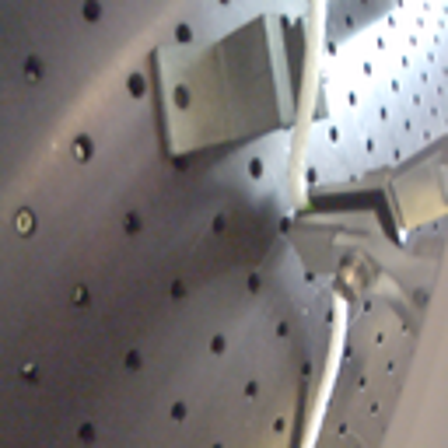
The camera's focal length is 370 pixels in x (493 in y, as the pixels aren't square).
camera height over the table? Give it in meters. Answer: Approximately 0.112 meters.
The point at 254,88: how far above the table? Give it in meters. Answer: Approximately 0.019 meters.
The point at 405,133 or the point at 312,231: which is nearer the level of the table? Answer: The point at 405,133.
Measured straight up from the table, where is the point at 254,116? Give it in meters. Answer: Approximately 0.017 meters.
